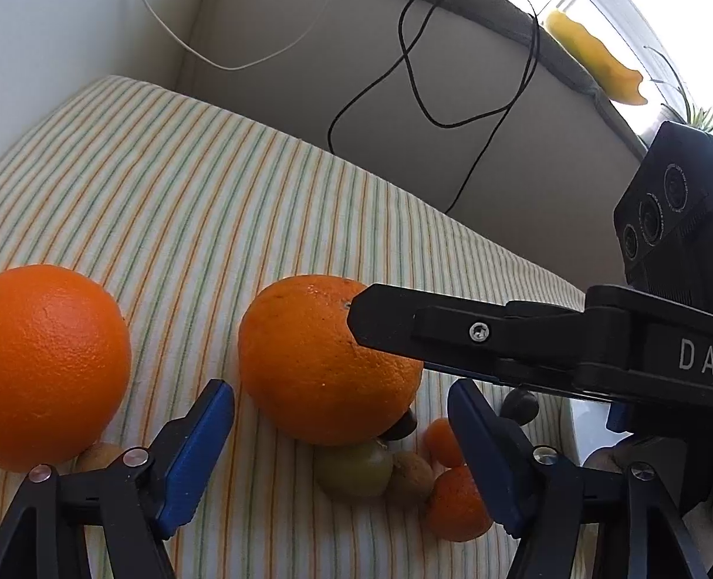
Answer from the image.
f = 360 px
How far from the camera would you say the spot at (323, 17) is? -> Somewhere near 31.6 cm.
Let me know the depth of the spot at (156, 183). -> Around 17.4 cm.
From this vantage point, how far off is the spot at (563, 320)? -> Roughly 6.6 cm from the viewpoint.
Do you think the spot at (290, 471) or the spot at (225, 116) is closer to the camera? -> The spot at (290, 471), by the look of it.
